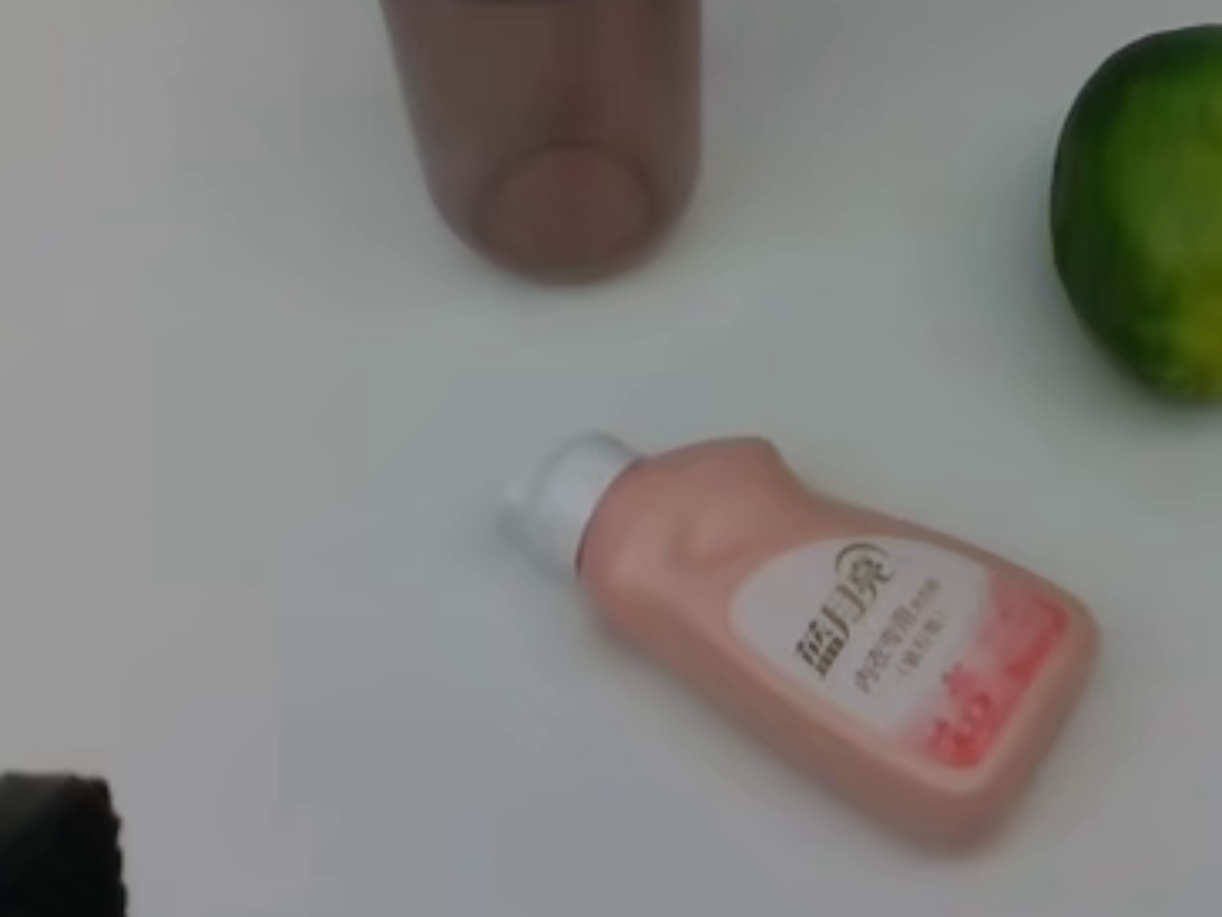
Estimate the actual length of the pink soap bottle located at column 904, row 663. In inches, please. Around 4.4 inches long.
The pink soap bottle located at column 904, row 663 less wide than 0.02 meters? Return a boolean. false
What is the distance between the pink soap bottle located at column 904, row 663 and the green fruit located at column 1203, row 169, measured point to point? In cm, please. About 11.9 centimeters apart.
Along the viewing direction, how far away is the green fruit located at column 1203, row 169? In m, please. Approximately 0.410 meters.
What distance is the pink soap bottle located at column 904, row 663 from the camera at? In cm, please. It's roughly 37.3 centimeters from the lens.
